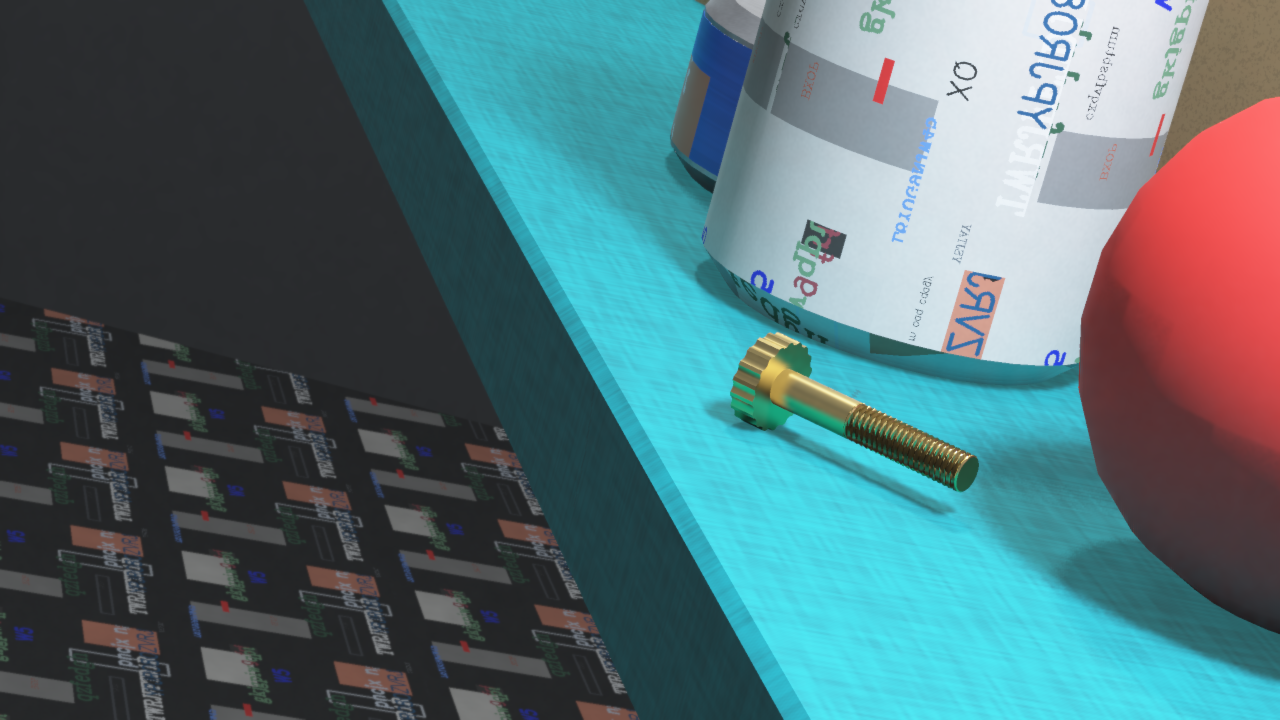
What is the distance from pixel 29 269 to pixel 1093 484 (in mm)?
3046

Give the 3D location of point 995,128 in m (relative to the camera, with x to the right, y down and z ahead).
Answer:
(0.057, -0.037, 0.566)

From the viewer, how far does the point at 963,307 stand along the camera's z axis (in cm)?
57.4

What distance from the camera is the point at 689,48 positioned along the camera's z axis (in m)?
0.804

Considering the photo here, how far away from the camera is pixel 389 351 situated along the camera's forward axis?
3.523m

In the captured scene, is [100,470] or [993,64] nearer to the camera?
[993,64]

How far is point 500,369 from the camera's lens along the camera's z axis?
59.9 centimetres

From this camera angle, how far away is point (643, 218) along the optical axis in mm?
636

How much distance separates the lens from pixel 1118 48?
0.567 m

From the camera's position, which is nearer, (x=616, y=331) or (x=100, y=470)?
(x=616, y=331)

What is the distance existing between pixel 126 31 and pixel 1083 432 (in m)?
2.947

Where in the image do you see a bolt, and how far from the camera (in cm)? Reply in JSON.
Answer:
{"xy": [790, 392], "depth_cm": 52.2}

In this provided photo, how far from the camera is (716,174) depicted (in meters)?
0.661

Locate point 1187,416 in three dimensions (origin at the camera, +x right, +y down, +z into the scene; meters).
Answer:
(0.073, 0.008, 0.469)

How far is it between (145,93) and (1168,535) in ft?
9.989

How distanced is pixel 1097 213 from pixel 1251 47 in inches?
5.84

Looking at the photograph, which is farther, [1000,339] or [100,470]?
[100,470]

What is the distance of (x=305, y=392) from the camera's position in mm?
3486
